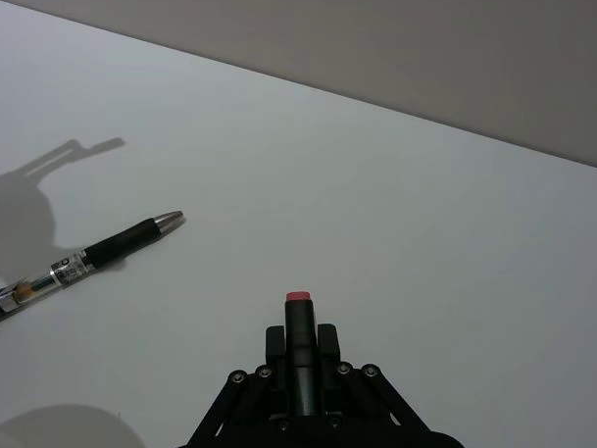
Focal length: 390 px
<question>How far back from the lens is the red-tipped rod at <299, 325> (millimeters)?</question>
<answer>166mm</answer>
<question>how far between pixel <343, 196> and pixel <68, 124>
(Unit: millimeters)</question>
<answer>211mm</answer>
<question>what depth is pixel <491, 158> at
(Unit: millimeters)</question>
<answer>277mm</answer>
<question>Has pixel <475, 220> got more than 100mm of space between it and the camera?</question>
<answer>yes</answer>
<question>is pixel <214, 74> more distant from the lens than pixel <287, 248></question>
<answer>yes</answer>
